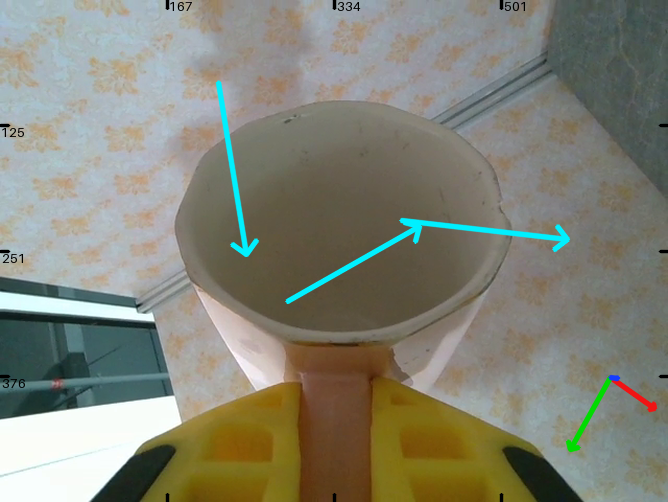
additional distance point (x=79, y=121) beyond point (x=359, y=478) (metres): 0.400
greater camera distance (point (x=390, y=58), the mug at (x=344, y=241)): point (x=390, y=58)
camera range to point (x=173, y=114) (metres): 0.520
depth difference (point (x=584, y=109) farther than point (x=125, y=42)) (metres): 0.279
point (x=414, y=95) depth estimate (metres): 0.681
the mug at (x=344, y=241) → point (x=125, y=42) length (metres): 0.408
